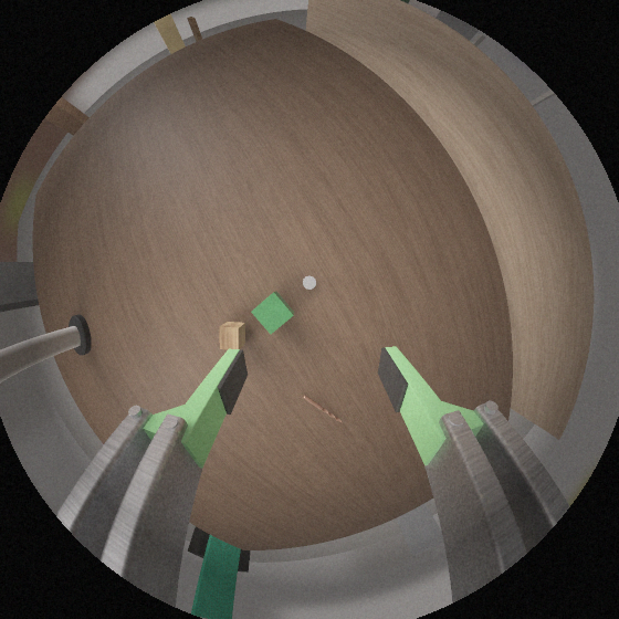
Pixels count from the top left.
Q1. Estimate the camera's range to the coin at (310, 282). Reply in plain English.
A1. From the viewpoint of this photo, the coin at (310, 282) is 26.7 centimetres away.

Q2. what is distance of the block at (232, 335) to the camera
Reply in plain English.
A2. In this image, the depth of the block at (232, 335) is roughly 23.5 centimetres.

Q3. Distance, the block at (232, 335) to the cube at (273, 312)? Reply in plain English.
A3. A string stretched from the block at (232, 335) to the cube at (273, 312) would measure 5.9 centimetres.

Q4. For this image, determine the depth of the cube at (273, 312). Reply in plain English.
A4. From the look of it, the cube at (273, 312) is 23.5 centimetres from the camera.

